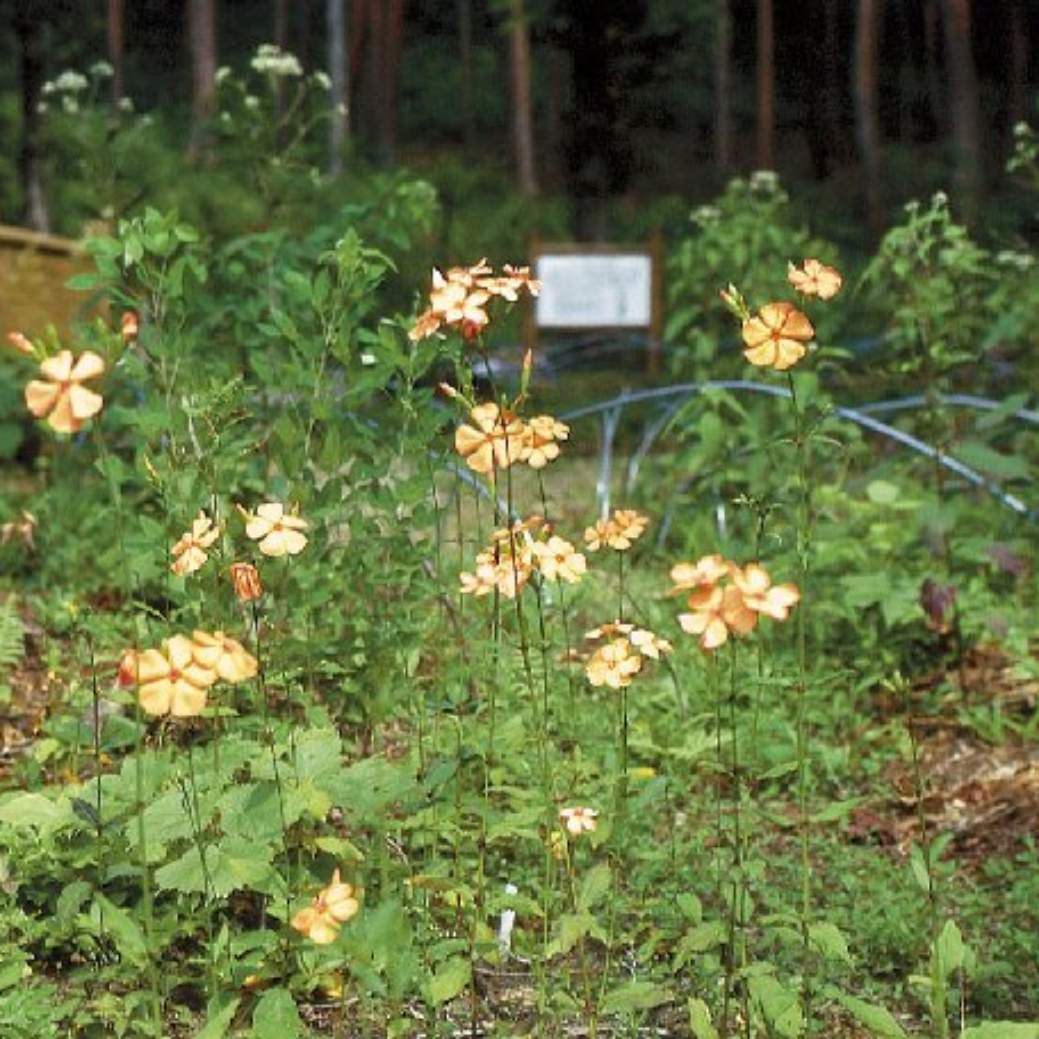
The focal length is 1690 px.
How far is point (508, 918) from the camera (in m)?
2.830
